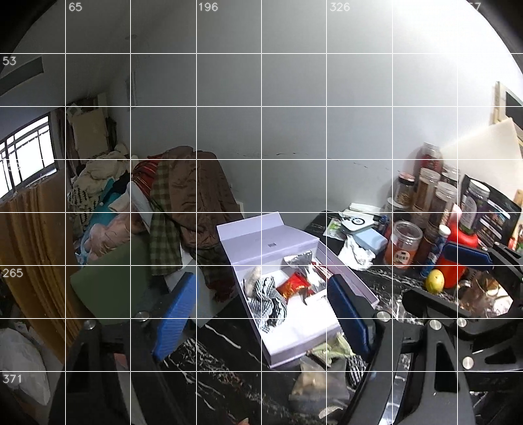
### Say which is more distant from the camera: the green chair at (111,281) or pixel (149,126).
Probably pixel (149,126).

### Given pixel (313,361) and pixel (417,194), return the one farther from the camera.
Pixel (417,194), by depth.

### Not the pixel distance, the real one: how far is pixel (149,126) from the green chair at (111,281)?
The distance is about 1217 millimeters.

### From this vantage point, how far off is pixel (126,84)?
It's roughly 1301 millimeters from the lens.

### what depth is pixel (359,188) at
Approximately 626 millimeters.

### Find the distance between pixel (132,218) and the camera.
Pixel (132,218) sits about 843 millimeters away.

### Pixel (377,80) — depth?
Depth: 413 millimeters.

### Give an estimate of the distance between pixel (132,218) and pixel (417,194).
Roughly 1134 millimeters.

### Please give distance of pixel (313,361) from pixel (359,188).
About 561 millimeters.

